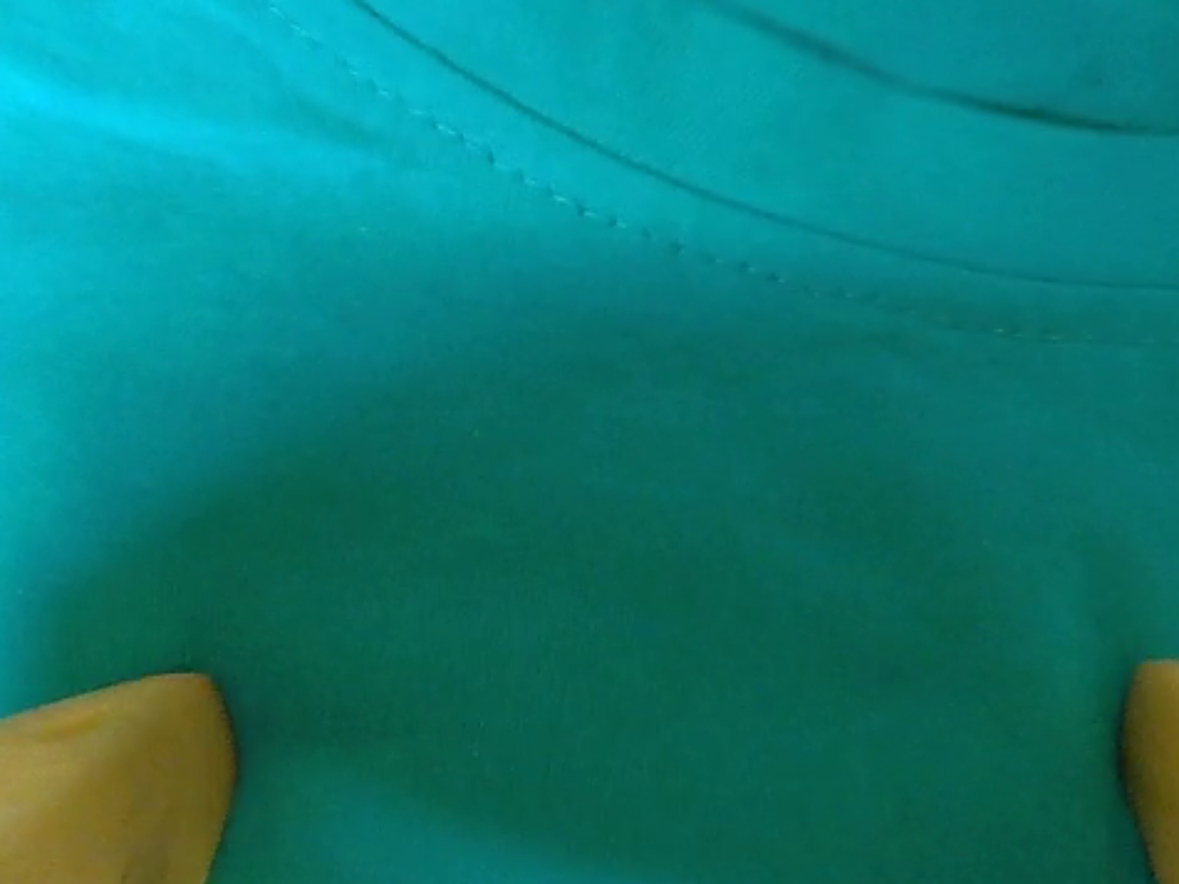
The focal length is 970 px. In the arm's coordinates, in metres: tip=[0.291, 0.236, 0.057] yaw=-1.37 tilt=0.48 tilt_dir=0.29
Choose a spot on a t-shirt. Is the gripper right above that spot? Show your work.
T-shirt: at (608, 496)
Spot straight below the gripper: (676, 710)
Gap right in the picture ~ -0.007 m
Gap up in the picture ~ 0.021 m
Picture right, in the arm's axes = (cos(yaw), sin(yaw)) = (cos(-1.37), sin(-1.37)) = (0.199, -0.980)
Picture up, in the arm's axes = (-sin(yaw), cos(yaw)) = (0.980, 0.199)
Move = gap right * picture right + gap up * picture up = -0.007 * (0.199, -0.980) + 0.021 * (0.980, 0.199) = (0.019, 0.011) m
Goal = tip + move = (0.291, 0.236) + (0.019, 0.011) = (0.310, 0.247) m
Length of the move = sqrt(0.019**2 + 0.011**2) = 0.022 m
Lined up (within 0.02 m)? 0.022 >= 0.02, so no
